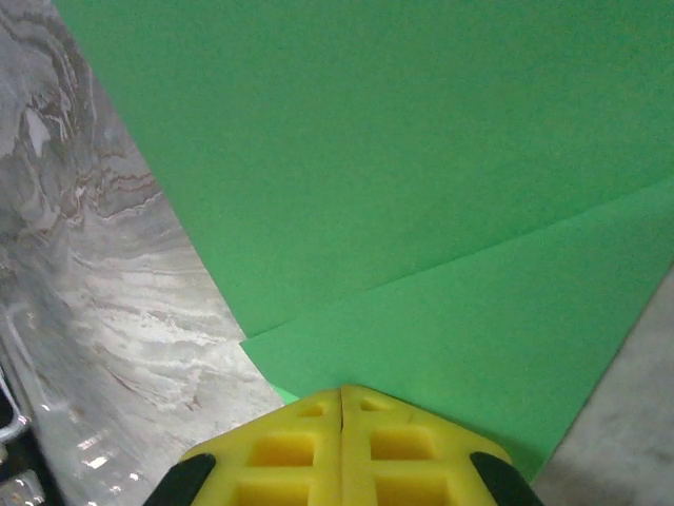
Q1. what is distance of the surface at <162, 376> to the camera
Use a full sentence.
A1. The camera is separated from the surface at <162, 376> by 156 mm.

Q2. How much is the distance from the surface at <282, 79> to the surface at <106, 193>? Use a full sentence.
A2. From the surface at <282, 79> to the surface at <106, 193> it is 96 mm.

Q3. depth check: the surface at <106, 193> beyond the surface at <282, 79>?
A3. yes

Q4. Checking: how far is the surface at <55, 487> from my camera right now? Use a full sentence.
A4. Relative to the camera, the surface at <55, 487> sits at a depth of 351 mm.

Q5. how far past the surface at <602, 489> is the surface at <175, 380>, depth-wise
Use a full sentence.
A5. Compared with the surface at <602, 489>, the surface at <175, 380> is farther from the lens by 86 mm.

